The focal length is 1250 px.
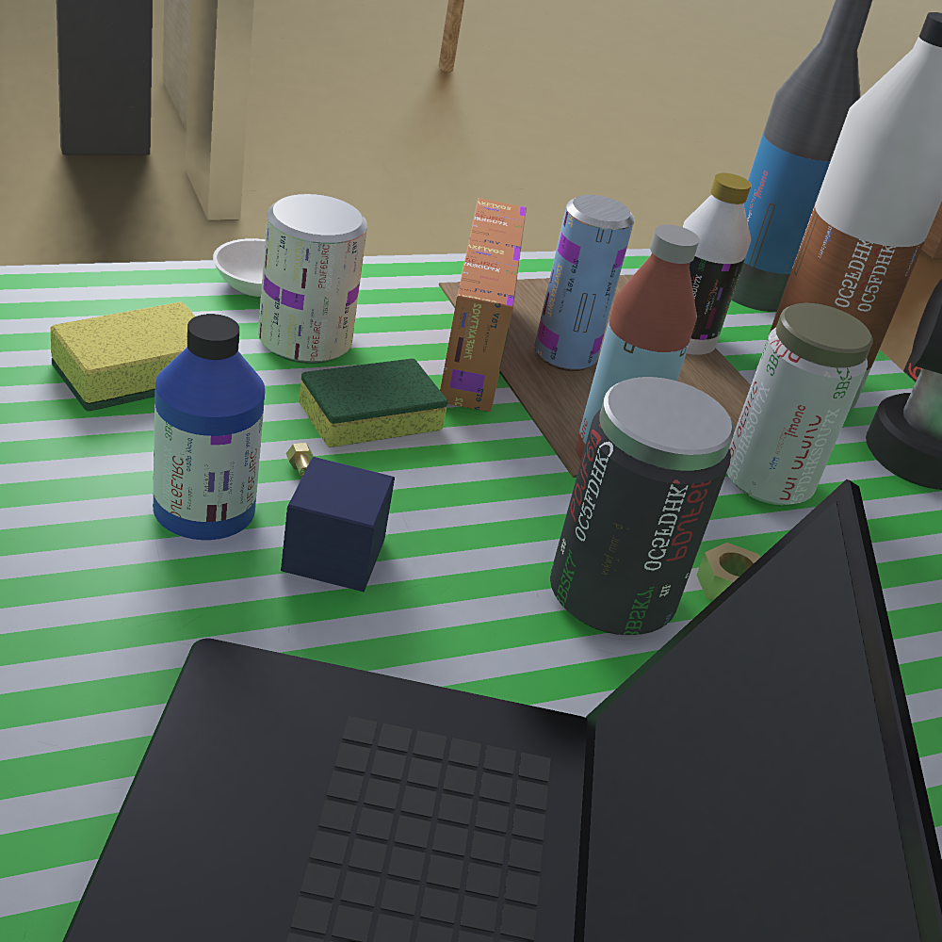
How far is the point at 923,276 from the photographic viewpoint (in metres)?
2.879

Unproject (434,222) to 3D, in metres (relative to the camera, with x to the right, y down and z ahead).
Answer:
(-0.078, -0.531, 2.676)

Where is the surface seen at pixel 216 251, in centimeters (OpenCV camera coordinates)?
(-21.0, -18.1, 103.2)

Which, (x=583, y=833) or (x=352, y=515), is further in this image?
(x=352, y=515)

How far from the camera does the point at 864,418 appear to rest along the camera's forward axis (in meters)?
1.039

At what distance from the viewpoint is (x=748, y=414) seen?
2.932ft

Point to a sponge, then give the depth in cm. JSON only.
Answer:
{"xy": [371, 401], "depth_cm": 88.9}

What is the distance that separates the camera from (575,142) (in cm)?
318.0

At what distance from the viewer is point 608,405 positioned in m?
0.717

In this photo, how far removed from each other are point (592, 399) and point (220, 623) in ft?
1.040

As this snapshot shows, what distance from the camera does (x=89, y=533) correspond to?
77.1 centimetres

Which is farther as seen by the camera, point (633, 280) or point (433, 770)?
point (633, 280)

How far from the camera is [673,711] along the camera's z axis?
0.618m

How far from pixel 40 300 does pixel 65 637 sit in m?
0.371

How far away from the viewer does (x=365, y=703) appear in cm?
68.2

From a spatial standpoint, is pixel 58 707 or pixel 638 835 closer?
pixel 638 835

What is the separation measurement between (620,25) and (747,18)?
605 millimetres

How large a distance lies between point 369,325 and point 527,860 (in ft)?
1.726

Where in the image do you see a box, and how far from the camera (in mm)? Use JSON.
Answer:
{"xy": [483, 305], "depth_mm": 895}
